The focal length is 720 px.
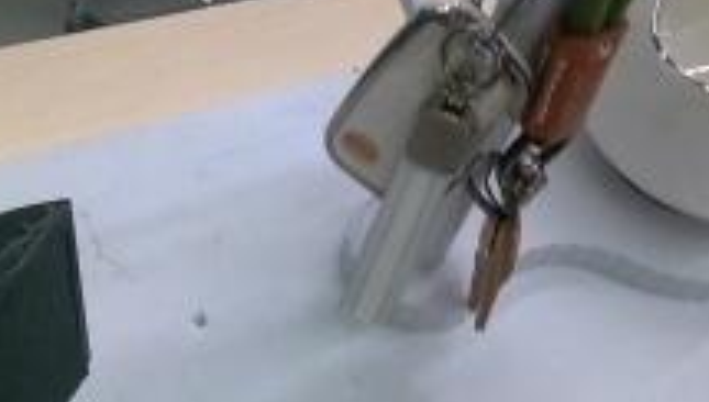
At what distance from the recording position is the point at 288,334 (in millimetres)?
257

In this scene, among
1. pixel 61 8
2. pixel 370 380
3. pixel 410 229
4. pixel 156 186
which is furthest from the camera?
pixel 61 8

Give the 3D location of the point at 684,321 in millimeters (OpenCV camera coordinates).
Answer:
(137, 50, 297)

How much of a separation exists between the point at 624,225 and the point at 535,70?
147mm

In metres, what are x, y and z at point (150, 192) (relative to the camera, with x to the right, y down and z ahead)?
(-0.080, -0.003, 0.280)

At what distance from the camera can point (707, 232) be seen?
0.312 m

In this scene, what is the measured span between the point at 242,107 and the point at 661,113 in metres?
0.171

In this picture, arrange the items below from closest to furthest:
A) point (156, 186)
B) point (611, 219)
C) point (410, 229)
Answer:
point (410, 229)
point (156, 186)
point (611, 219)

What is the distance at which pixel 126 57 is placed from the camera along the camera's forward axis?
1.132 ft

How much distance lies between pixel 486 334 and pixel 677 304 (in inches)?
3.57

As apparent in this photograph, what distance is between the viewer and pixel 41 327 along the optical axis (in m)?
0.079

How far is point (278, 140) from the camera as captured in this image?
1.015 feet

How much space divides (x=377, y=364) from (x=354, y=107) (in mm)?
100

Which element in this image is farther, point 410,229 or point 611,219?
point 611,219

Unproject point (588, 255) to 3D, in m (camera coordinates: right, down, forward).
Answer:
(0.096, 0.022, 0.295)

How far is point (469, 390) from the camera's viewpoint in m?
0.259

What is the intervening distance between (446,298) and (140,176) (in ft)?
0.422

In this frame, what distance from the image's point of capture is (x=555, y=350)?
0.276 metres

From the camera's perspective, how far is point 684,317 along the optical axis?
0.298 meters

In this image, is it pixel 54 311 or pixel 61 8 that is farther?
pixel 61 8

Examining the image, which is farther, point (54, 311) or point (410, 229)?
point (410, 229)

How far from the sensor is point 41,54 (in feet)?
1.102

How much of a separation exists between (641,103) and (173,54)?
218 millimetres
